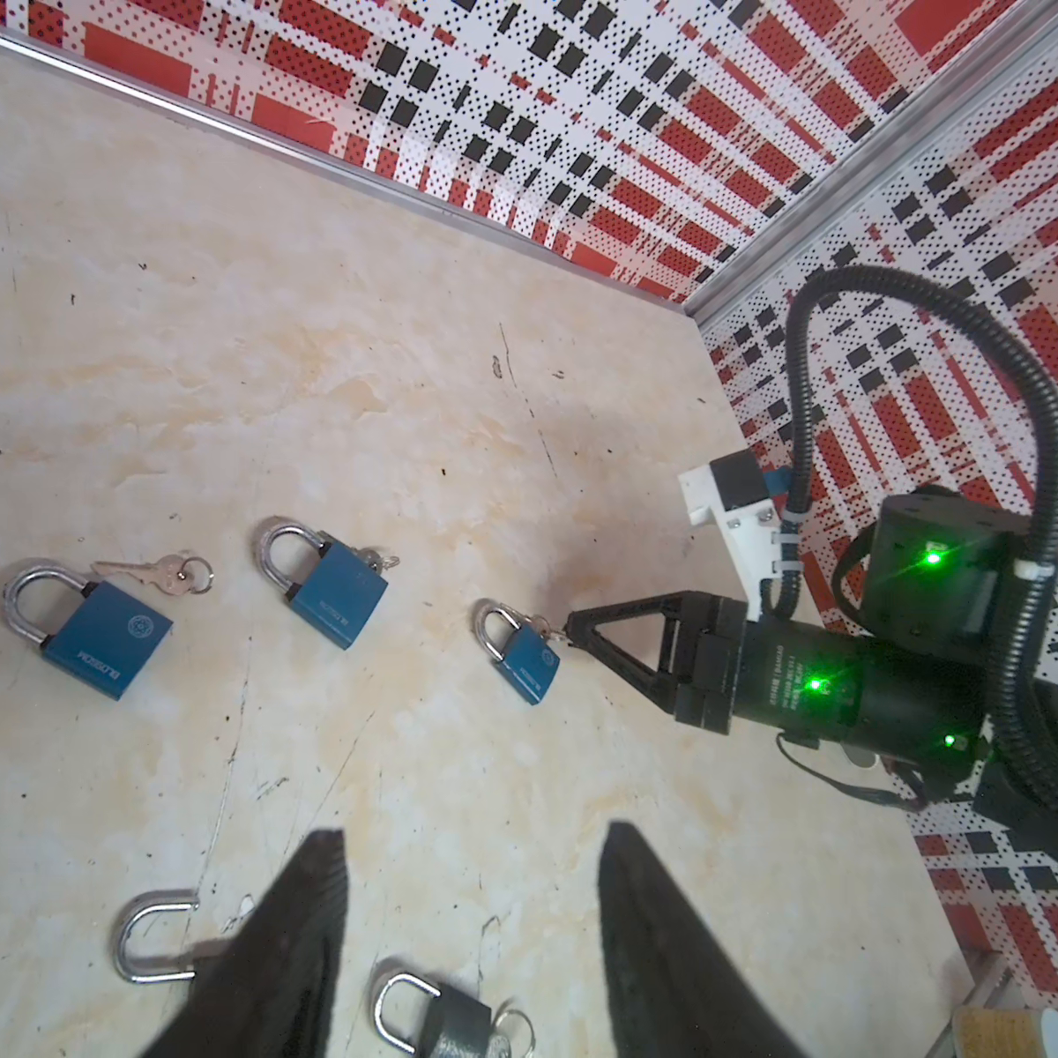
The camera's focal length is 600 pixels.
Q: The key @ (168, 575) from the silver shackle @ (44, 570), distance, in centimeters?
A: The distance separating the key @ (168, 575) and the silver shackle @ (44, 570) is roughly 5.0cm.
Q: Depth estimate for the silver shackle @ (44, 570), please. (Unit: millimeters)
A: From where the picture was taken, the silver shackle @ (44, 570) is about 261mm away.
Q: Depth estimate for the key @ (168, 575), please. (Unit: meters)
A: The key @ (168, 575) is at a depth of 0.291m.
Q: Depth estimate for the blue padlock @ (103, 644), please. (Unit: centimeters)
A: The blue padlock @ (103, 644) is at a depth of 25.3cm.
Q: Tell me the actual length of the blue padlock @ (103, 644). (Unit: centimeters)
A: In the real world, the longest dimension of the blue padlock @ (103, 644) is about 6.5cm.
